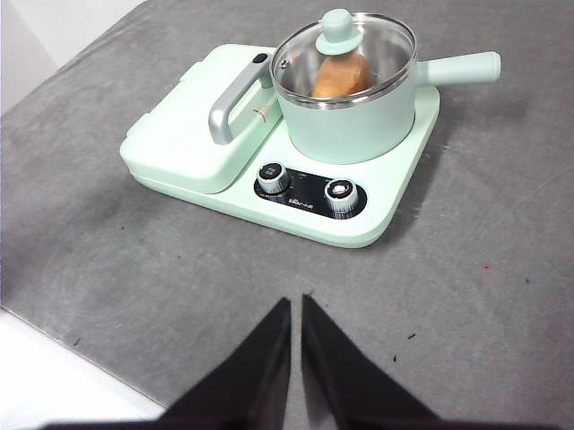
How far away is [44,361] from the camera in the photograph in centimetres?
44.9

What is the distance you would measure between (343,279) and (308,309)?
326 millimetres

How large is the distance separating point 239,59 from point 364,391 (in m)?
0.58

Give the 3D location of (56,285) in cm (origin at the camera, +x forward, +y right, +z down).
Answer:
(51.4, -30.0, 9.1)

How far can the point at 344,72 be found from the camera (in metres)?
0.43

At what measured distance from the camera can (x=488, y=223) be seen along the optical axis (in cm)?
43.5

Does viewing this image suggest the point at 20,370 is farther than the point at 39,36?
No

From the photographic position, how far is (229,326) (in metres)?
0.43

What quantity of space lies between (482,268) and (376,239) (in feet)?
0.35

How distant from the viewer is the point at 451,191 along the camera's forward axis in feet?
1.55

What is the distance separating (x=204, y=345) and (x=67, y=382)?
15.1 cm

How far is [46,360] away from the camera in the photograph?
0.45 m

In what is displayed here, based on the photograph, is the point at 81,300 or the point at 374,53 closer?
the point at 374,53

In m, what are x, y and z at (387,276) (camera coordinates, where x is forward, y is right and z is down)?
(0.423, 0.097, 0.066)

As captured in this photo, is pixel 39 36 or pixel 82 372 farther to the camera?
pixel 39 36

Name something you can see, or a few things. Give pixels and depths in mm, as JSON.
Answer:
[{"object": "tan-brown potato", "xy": [341, 73], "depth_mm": 425}]

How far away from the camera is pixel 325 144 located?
1.453ft

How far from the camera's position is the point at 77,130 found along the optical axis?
73.0cm
